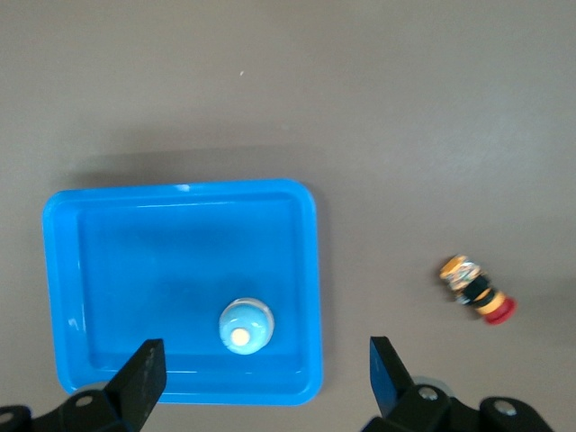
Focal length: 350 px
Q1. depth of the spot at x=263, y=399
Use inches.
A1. 16.1 inches

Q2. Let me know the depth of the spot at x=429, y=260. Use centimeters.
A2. 40.0 centimeters

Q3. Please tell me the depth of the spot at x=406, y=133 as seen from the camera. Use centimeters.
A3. 39.1 centimeters

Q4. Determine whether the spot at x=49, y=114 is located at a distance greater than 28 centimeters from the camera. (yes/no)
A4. yes

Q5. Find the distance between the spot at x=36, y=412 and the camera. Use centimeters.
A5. 47.1 centimeters

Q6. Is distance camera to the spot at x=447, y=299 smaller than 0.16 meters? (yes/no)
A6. no

